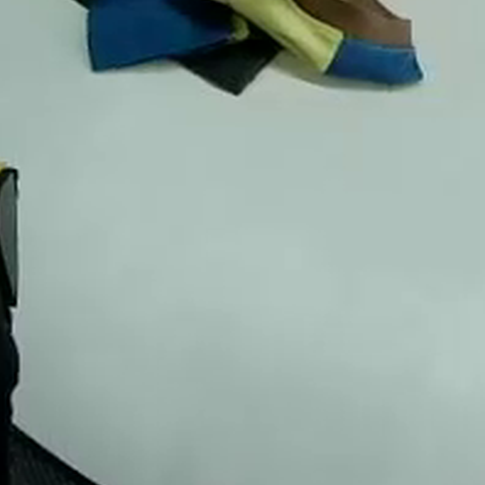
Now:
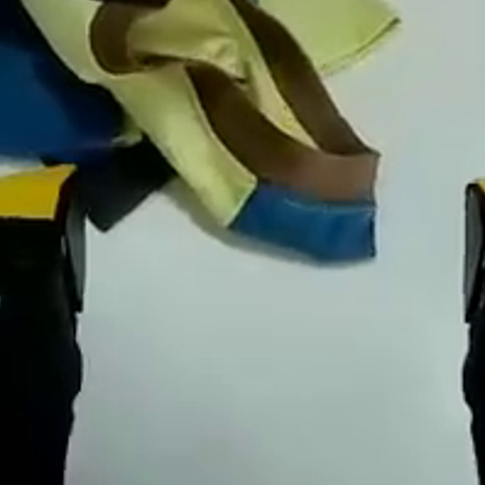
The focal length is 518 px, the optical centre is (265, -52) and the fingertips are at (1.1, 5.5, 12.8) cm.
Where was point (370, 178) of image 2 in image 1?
[408, 34]
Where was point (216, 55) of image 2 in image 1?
out of view
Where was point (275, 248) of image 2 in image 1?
[357, 82]
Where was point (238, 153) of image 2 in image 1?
[326, 19]
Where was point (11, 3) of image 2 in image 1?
out of view
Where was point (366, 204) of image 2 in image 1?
[409, 47]
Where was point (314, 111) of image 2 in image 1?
[363, 0]
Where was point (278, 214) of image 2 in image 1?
[359, 54]
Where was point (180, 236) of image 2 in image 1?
[290, 86]
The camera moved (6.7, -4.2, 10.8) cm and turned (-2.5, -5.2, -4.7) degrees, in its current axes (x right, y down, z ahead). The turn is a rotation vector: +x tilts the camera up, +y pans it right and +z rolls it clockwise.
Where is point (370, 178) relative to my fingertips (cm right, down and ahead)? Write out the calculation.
Match in image 1: (408, 34)
Lens distortion: too large to triangulate
Estimated depth ≈ 18.3 cm
Right of the camera ≈ 4.0 cm
Down from the camera ≈ 8.9 cm
From the fingertips = (right, down, depth) − fingertips = (4.0, 8.9, 18.3) − (1.1, 5.5, 12.8) = (2.9, 3.4, 5.5) cm
Between the fingers? no
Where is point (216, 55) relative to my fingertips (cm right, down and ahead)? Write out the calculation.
Match in image 1: out of view, so can't triangulate
Estimated depth ≈ 20.9 cm
Right of the camera = (x − centre x) × depth / focal length = (216 − 265) × 20.9 / 518 = -2.0 cm
Down from the camera = (y − centre y) × depth / focal length = (55 − (-52)) × 20.9 / 518 = 4.3 cm
From the fingertips = (right, down, depth) − fingertips = (-2.0, 4.3, 20.9) − (1.1, 5.5, 12.8) = (-3.1, -1.2, 8.1) cm
Between the fingers? no
